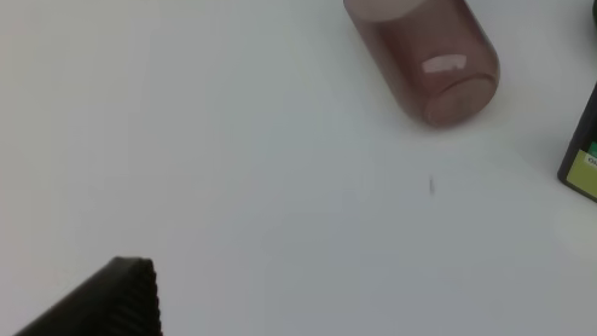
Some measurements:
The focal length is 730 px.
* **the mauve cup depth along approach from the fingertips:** 282 millimetres.
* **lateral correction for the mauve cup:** Right.
